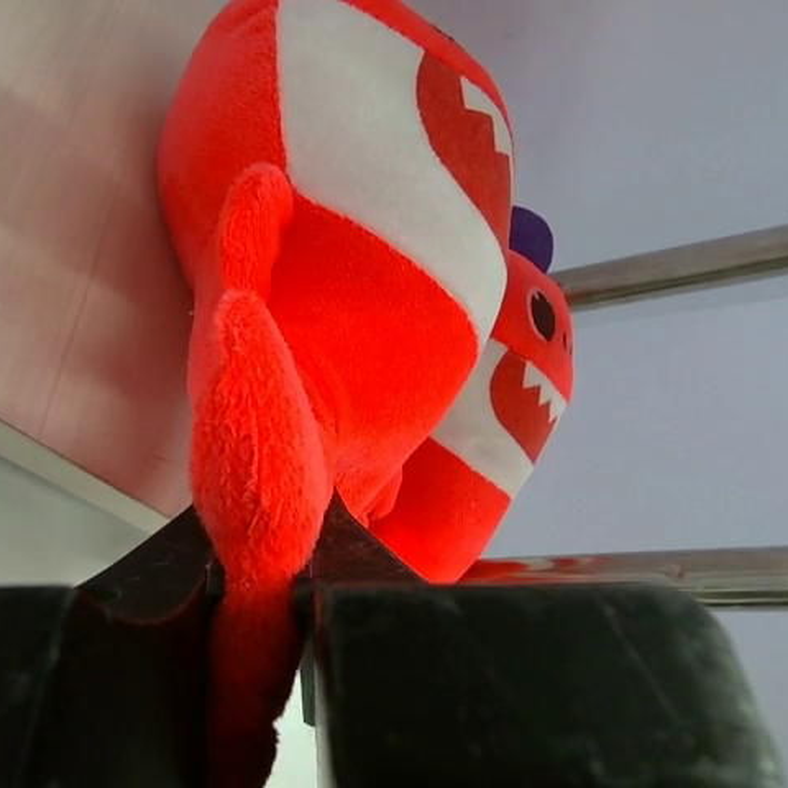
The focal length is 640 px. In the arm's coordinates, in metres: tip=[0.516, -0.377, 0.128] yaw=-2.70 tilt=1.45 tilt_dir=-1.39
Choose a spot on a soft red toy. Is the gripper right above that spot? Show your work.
Soft red toy: pixel (335, 151)
Where the gripper would land: (276, 473)
Error right in the picture ≈ -0.023 m (as if seen from straight overhead; perspective puts the point's pixel right of the landing spot)
Error up in the picture ≈ 0.066 m
Picture right, in the arm's axes = (cos(yaw), sin(yaw)) = (cos(-2.70), sin(-2.70)) = (-0.904, -0.427)
Picture up, in the arm's axes = (-sin(yaw), cos(yaw)) = (0.427, -0.904)
Move = error right × picture right + error up × picture up = -0.023 × (-0.904, -0.427) + 0.066 × (0.427, -0.904) = (0.049, -0.050) m
Target = tip + move = (0.516, -0.377) + (0.049, -0.050) = (0.565, -0.427) m
Distance to move = √(0.049² + (-0.050)²) = 0.070 m
Lined up (within 0.02 m)? 0.070 ≥ 0.02, so no
